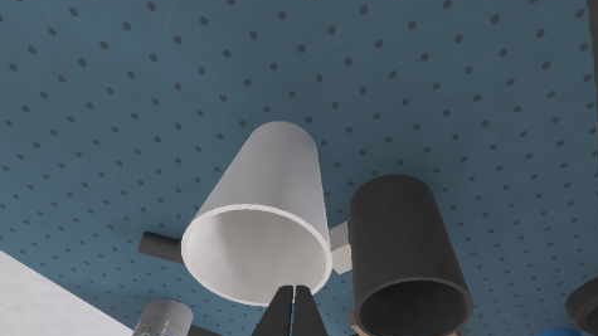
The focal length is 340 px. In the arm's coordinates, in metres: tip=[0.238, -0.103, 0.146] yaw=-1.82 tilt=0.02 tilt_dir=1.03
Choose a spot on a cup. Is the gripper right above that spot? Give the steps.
Cup: pixel (262, 239)
Going straight down, the gripper lands at: (315, 93)
Gap right in the image ≈ -0.036 m
Gap up in the image ≈ -0.078 m
Image right, in the arm's axes = (cos(yaw), sin(yaw)) = (cos(-1.82), sin(-1.82)) = (-0.247, -0.969)
Image up, in the arm's axes = (-sin(yaw), cos(yaw)) = (0.969, -0.247)
Move = gap right * image right + gap up * image up = -0.036 * (-0.247, -0.969) + (-0.078) * (0.969, -0.247) = (-0.067, 0.054) m
New position = tip + move = (0.238, -0.103) + (-0.067, 0.054) = (0.171, -0.049) m
Distance to move = sqrt((-0.067)^2 + 0.054^2) = 0.086 m
Lined up (within 0.02 m)? 0.086 >= 0.02, so no
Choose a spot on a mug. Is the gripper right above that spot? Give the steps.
Mug: pixel (403, 252)
Going straight down, the gripper lands at: (315, 93)
Gap right in the image ≈ 0.055 m
Gap up in the image ≈ -0.066 m
Image right, in the arm's axes = (cos(yaw), sin(yaw)) = (cos(-1.82), sin(-1.82)) = (-0.247, -0.969)
Image up, in the arm's axes = (-sin(yaw), cos(yaw)) = (0.969, -0.247)
Move = gap right * image right + gap up * image up = 0.055 * (-0.247, -0.969) + (-0.066) * (0.969, -0.247) = (-0.078, -0.037) m
New position = tip + move = (0.238, -0.103) + (-0.078, -0.037) = (0.160, -0.140) m
Distance to move = sqrt((-0.078)^2 + (-0.037)^2) = 0.086 m
Lined up (within 0.02 m)? 0.086 >= 0.02, so no
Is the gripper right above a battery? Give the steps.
Battery: pixel (161, 247)
Going straight down, the gripper lands at: (315, 93)
Gap right in the image ≈ -0.141 m
Gap up in the image ≈ -0.135 m
Image right, in the arm's axes = (cos(yaw), sin(yaw)) = (cos(-1.82), sin(-1.82)) = (-0.247, -0.969)
Image up, in the arm's axes = (-sin(yaw), cos(yaw)) = (0.969, -0.247)
Move = gap right * image right + gap up * image up = -0.141 * (-0.247, -0.969) + (-0.135) * (0.969, -0.247) = (-0.096, 0.170) m
New position = tip + move = (0.238, -0.103) + (-0.096, 0.170) = (0.142, 0.067) m
Distance to move = sqrt((-0.096)^2 + 0.170^2) = 0.195 m
Lined up (within 0.02 m)? 0.195 >= 0.02, so no
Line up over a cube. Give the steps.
Cube: pixel (340, 247)
Going straight down, the gripper lands at: (315, 93)
Gap right in the image ≈ 0.019 m
Gap up in the image ≈ -0.121 m
Image right, in the arm's axes = (cos(yaw), sin(yaw)) = (cos(-1.82), sin(-1.82)) = (-0.247, -0.969)
Image up, in the arm's axes = (-sin(yaw), cos(yaw)) = (0.969, -0.247)
Move = gap right * image right + gap up * image up = 0.019 * (-0.247, -0.969) + (-0.121) * (0.969, -0.247) = (-0.122, 0.011) m
New position = tip + move = (0.238, -0.103) + (-0.122, 0.011) = (0.116, -0.092) m
Distance to move = sqrt((-0.122)^2 + 0.011^2) = 0.122 m
Lined up before moving (within 0.02 m)? 0.122 >= 0.02, so no
